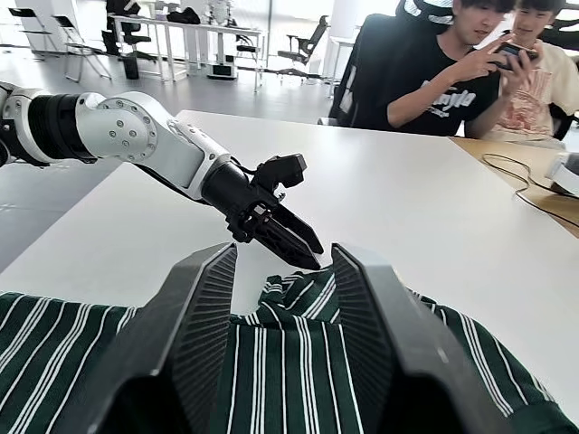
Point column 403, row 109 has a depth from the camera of 91.1 cm.
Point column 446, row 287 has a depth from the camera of 29.9 cm.
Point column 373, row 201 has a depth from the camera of 43.6 cm.
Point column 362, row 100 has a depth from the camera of 98.2 cm.
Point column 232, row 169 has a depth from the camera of 27.0 cm.
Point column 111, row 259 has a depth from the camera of 28.6 cm.
